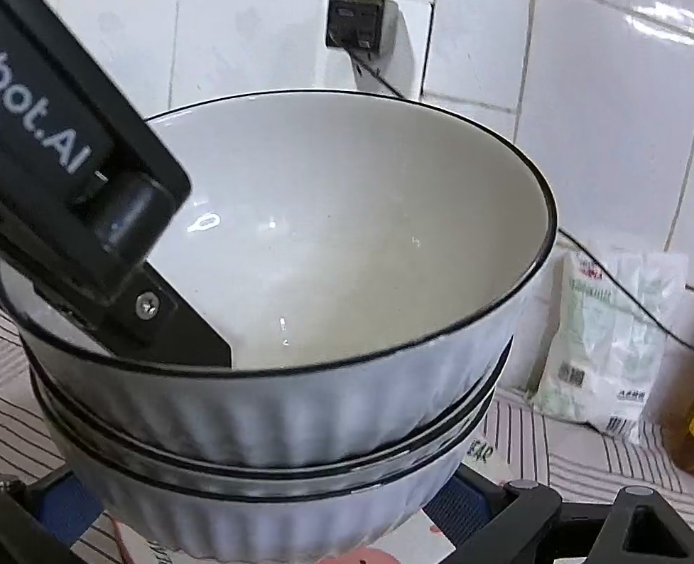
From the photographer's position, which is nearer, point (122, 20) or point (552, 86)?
point (552, 86)

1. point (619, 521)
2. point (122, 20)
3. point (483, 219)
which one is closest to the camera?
point (619, 521)

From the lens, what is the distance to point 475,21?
0.365 metres

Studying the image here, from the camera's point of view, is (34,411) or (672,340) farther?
(672,340)

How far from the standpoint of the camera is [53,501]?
0.086m

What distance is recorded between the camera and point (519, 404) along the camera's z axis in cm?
40.7

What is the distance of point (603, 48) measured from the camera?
1.127ft

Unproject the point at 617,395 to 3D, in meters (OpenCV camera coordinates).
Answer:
(0.211, 0.080, 0.365)

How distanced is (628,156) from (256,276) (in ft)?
1.116

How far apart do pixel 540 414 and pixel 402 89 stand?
0.274 m

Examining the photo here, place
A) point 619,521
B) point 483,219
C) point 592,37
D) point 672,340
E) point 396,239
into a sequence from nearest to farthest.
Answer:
point 619,521, point 483,219, point 396,239, point 592,37, point 672,340

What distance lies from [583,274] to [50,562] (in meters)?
0.389

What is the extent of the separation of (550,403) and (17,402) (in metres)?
0.390

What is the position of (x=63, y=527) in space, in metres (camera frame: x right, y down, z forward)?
(-0.055, 0.049, 0.087)

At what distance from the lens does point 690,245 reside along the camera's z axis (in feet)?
1.213

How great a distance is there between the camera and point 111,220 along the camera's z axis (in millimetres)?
66

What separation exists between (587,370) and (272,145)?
31.4 cm

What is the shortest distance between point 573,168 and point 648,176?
64mm

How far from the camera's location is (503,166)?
118 mm

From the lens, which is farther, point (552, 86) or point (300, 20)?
point (300, 20)

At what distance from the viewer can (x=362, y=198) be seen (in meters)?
0.151

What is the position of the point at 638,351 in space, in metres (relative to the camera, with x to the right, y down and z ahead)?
(0.223, 0.046, 0.358)

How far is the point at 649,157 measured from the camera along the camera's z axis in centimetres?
36.0
